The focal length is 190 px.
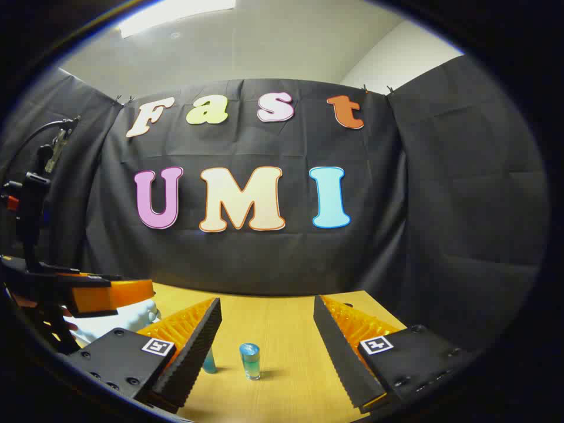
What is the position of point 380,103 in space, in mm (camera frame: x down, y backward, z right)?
(-832, -932, 682)

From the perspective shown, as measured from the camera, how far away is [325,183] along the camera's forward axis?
847 millimetres

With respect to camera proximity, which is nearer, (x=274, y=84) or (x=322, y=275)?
(x=322, y=275)

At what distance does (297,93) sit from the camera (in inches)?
35.83

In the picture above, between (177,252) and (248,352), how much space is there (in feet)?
2.222

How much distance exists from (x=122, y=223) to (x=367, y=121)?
1533mm

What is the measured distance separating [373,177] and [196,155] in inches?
34.98

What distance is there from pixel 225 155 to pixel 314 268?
72.5cm

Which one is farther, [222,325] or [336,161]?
[336,161]

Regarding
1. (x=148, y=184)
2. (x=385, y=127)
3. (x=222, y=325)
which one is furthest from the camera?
(x=385, y=127)

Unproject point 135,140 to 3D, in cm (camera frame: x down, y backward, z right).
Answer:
(-49.6, -77.7, -85.3)

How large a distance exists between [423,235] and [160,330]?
1013mm

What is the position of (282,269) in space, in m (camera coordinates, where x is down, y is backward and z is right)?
(0.291, -0.790, 0.006)

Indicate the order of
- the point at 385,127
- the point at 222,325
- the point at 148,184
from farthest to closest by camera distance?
the point at 385,127 > the point at 148,184 > the point at 222,325

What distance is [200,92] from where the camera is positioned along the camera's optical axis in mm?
860

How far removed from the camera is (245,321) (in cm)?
55.8

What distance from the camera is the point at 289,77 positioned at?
981mm

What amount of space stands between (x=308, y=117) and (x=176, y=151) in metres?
0.718

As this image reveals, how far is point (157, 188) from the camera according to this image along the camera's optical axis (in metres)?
0.769

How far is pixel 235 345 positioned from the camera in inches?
16.02

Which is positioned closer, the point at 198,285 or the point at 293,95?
the point at 198,285

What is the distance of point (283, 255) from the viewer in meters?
0.795

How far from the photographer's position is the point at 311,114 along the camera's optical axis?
0.894 m
